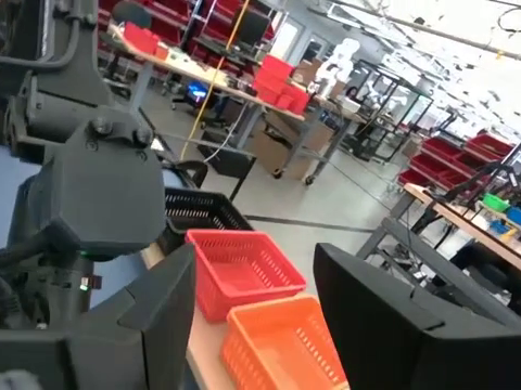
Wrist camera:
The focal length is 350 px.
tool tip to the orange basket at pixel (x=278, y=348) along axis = 24 centimetres.
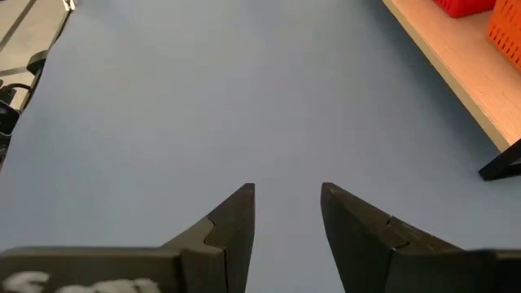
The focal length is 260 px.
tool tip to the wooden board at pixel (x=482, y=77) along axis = 16 centimetres.
